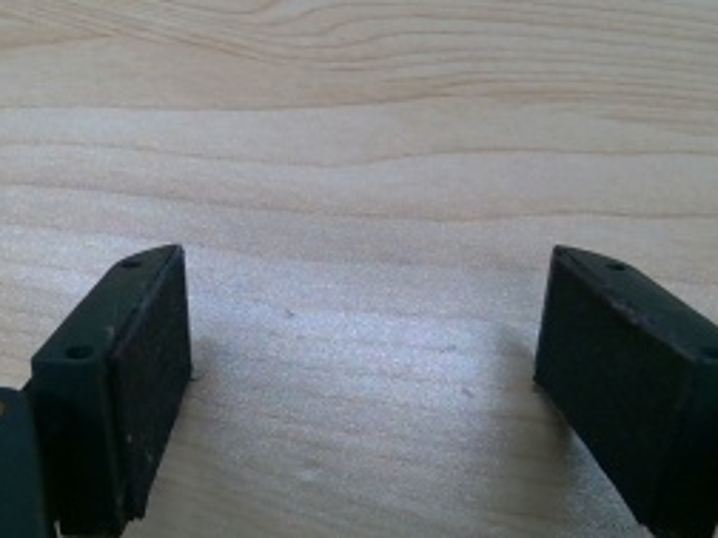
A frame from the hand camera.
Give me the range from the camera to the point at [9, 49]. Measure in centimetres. About 14.2 cm
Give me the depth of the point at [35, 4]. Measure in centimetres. About 15.0 cm
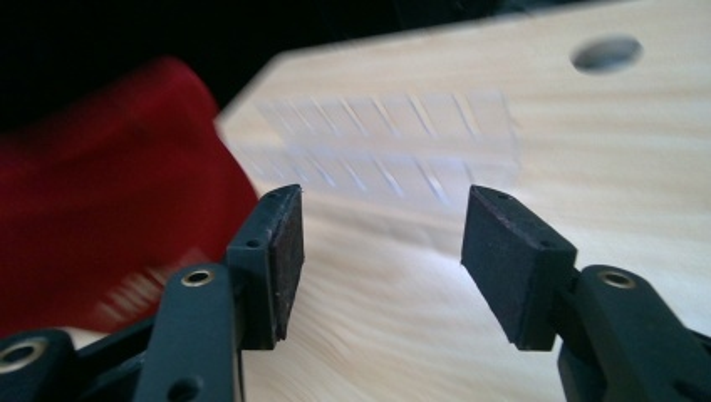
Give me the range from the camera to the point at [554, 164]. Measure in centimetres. About 25.9 cm
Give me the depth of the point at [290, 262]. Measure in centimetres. About 8.9 cm
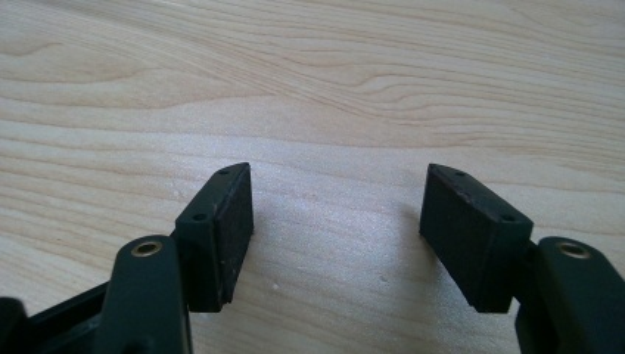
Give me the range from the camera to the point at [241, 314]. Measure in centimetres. About 9.6 cm
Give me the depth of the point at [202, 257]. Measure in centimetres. About 6.7 cm
